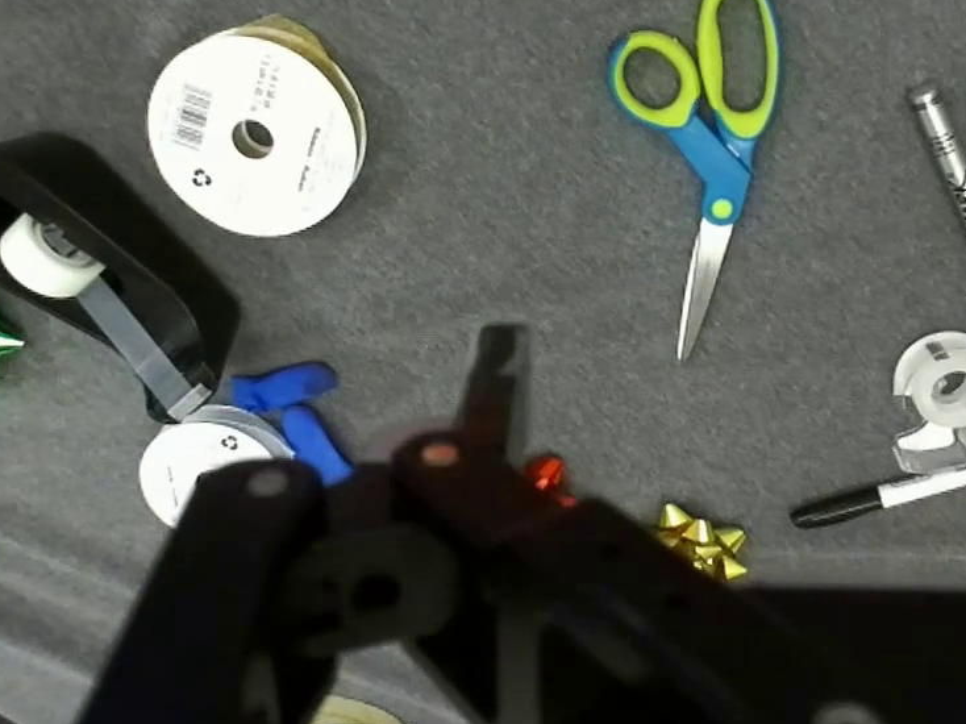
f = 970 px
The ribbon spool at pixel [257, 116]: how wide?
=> 10.6 cm
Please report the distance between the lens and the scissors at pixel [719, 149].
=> 47.8 cm
